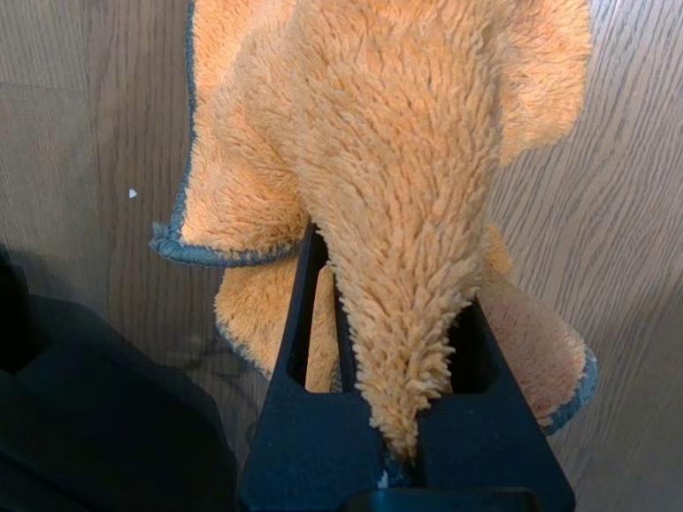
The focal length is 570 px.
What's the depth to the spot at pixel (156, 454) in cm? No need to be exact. About 46 cm.
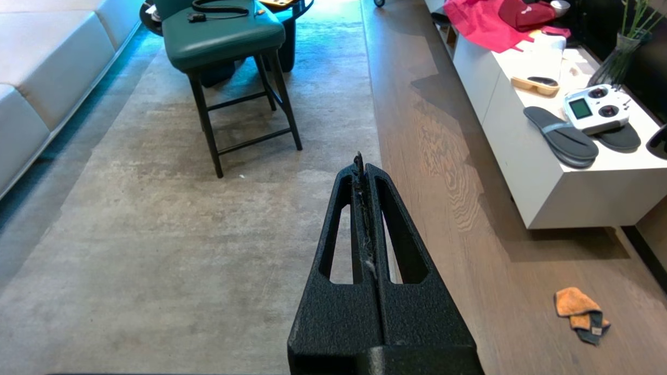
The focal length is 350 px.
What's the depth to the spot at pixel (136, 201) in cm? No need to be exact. About 155 cm.
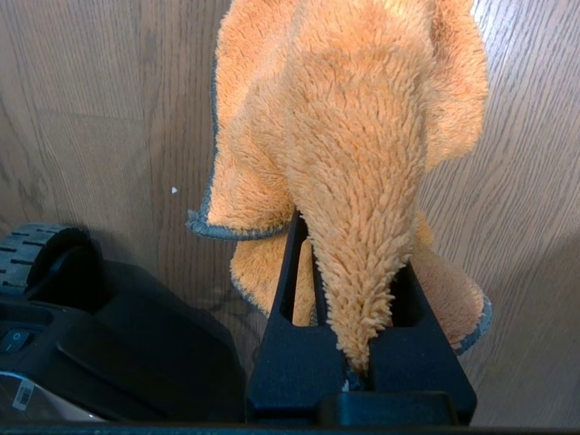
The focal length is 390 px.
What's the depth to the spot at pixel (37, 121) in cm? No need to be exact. About 47 cm.
